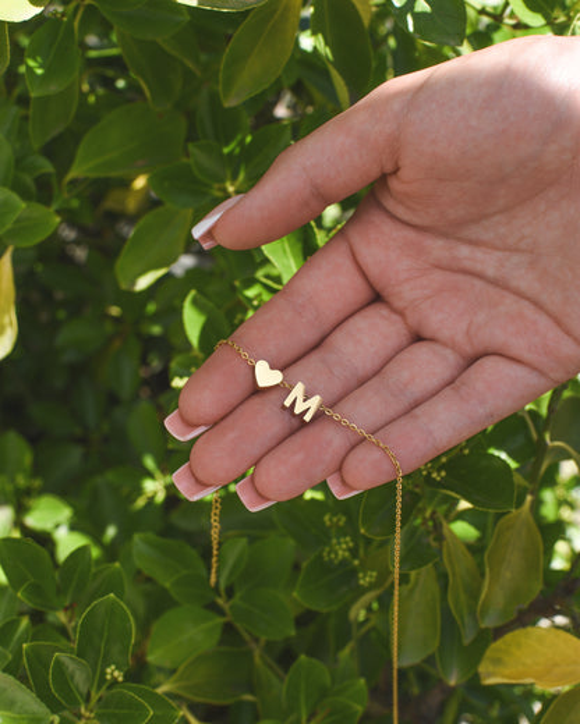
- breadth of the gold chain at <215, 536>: 2 mm
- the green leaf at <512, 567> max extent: 41 mm
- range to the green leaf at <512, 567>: 359 mm
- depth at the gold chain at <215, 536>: 365 mm
